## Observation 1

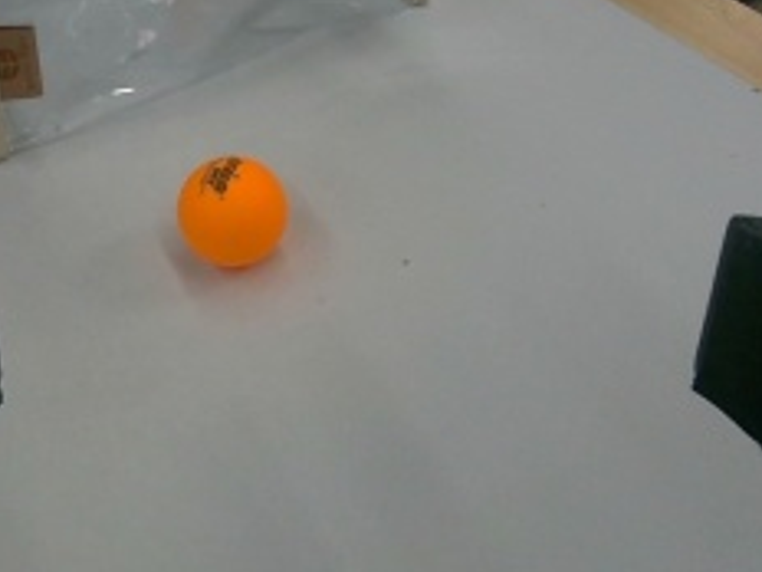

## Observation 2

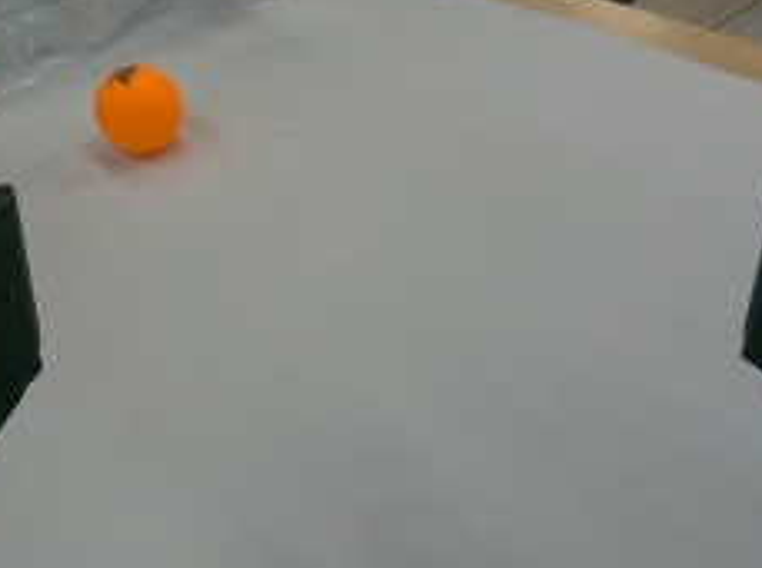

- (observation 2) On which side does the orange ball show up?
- left
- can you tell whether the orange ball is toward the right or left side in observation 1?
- left
